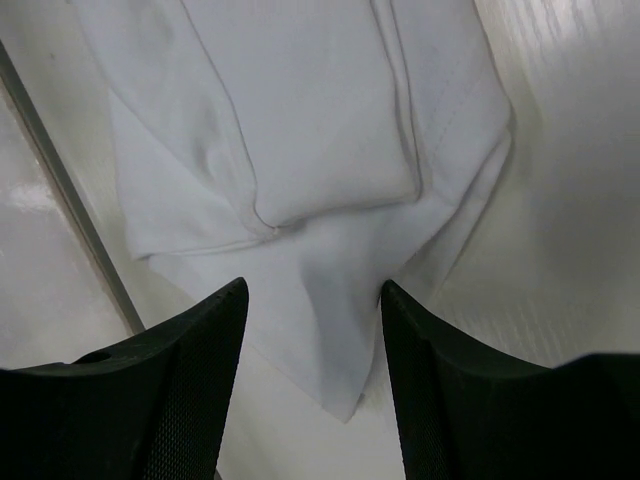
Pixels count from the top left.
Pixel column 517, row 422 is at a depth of 48 millimetres.
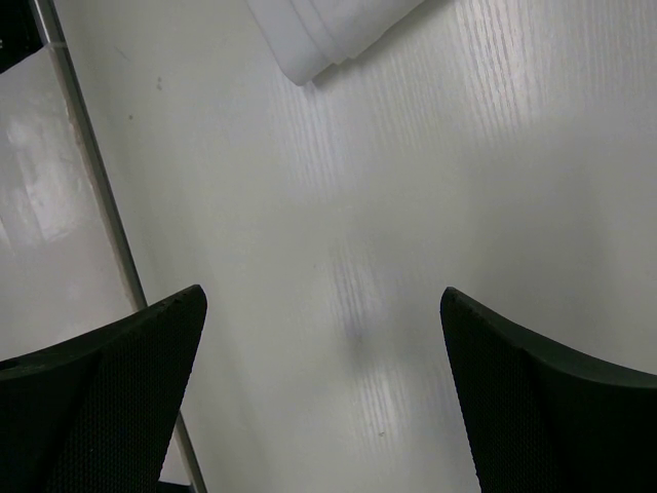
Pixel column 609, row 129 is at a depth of 199 millimetres.
